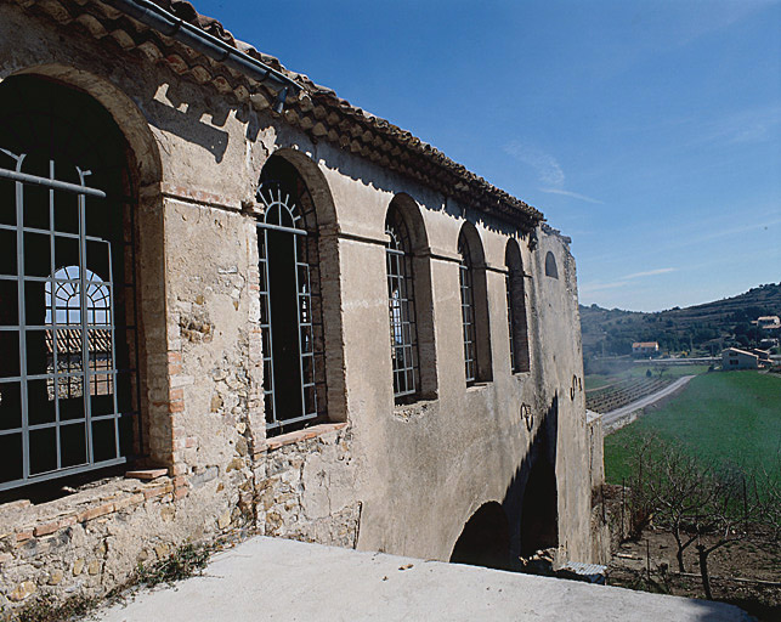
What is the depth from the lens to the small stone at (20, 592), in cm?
297.5
